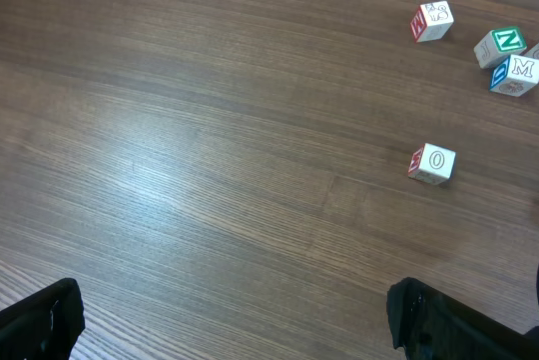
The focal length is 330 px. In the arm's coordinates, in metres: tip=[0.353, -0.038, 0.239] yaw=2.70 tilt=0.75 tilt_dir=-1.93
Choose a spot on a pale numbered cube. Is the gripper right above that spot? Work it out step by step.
Pale numbered cube: at (503, 43)
Where the gripper would land: (257, 284)
Error right in the image ≈ 0.274 m
Error up in the image ≈ 0.254 m
Image right, in the arm's axes = (cos(yaw), sin(yaw)) = (cos(2.70), sin(2.70)) = (-0.904, 0.427)
Image up, in the arm's axes = (-sin(yaw), cos(yaw)) = (-0.427, -0.904)
Move = error right × image right + error up × image up = 0.274 × (-0.904, 0.427) + 0.254 × (-0.427, -0.904) = (-0.356, -0.113) m
New position = tip + move = (0.353, -0.038) + (-0.356, -0.113) = (-0.003, -0.151) m
Length of the move = √((-0.356)² + (-0.113)²) = 0.374 m
Lined up (within 0.02 m)? 0.374 ≥ 0.02, so no
